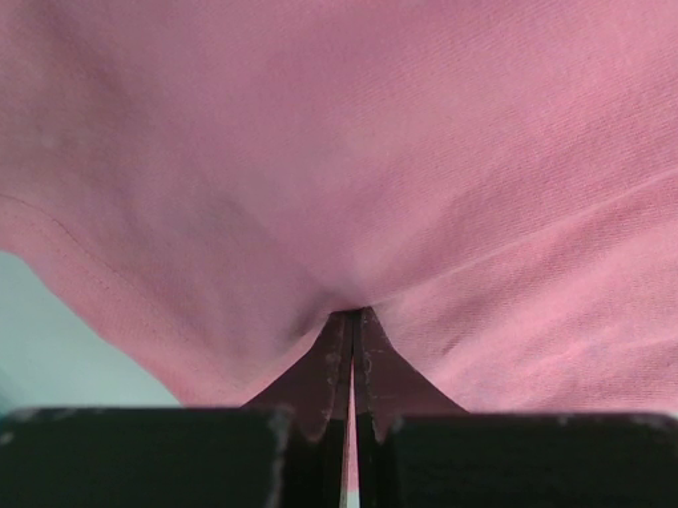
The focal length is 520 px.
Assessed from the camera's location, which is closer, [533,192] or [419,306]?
[533,192]

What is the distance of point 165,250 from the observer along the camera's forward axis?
0.14 meters

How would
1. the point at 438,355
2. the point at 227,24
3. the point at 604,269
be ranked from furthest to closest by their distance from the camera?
the point at 438,355 → the point at 604,269 → the point at 227,24

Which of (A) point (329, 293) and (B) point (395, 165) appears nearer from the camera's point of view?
(B) point (395, 165)

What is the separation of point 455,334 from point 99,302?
10.6 cm

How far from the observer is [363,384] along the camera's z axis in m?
0.09

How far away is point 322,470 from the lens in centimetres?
4.6

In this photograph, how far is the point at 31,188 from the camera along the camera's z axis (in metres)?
0.14

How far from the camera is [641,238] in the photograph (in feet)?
0.38

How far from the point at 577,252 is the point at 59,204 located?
0.436ft

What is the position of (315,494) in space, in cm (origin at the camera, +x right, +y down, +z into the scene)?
(-0.2, 2.3, 5.0)

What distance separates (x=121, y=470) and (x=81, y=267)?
135 mm

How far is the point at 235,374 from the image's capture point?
16.9cm

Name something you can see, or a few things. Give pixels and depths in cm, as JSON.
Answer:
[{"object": "cloth", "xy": [395, 107], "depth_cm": 10.3}]

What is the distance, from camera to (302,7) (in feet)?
0.31

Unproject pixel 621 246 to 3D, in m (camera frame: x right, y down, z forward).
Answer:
(0.065, -0.002, 0.117)

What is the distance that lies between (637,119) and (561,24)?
0.03 meters

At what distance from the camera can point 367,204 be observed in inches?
4.69
